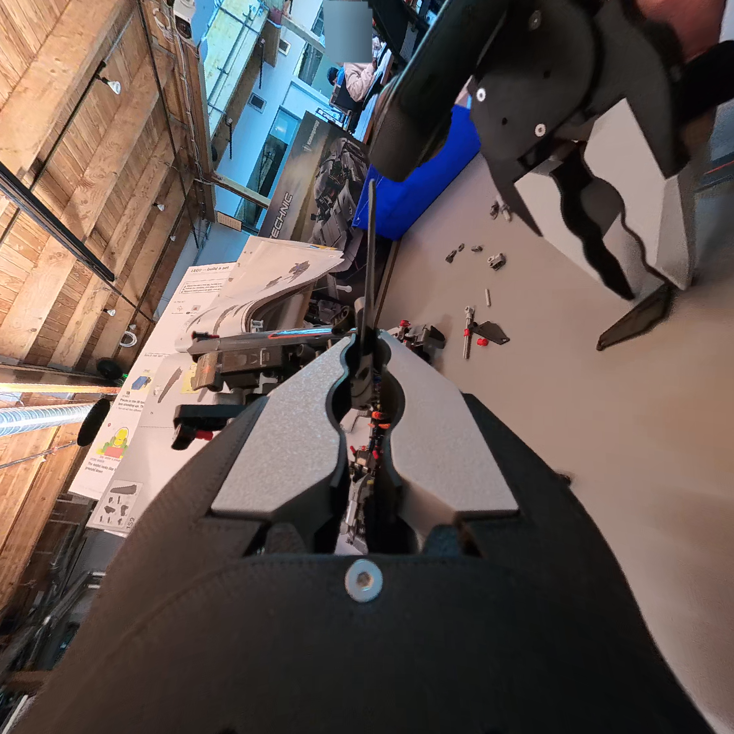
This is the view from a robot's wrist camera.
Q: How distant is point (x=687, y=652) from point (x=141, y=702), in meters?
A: Straight line: 0.204m.
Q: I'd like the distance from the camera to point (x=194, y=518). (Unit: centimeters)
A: Close to 6.2cm.
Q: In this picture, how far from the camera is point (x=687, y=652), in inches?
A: I'd estimate 5.1in.
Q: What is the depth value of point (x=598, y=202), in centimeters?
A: Somewhere near 18.6cm.
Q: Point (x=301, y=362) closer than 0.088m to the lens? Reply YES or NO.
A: NO
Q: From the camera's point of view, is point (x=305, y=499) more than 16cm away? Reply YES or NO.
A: NO
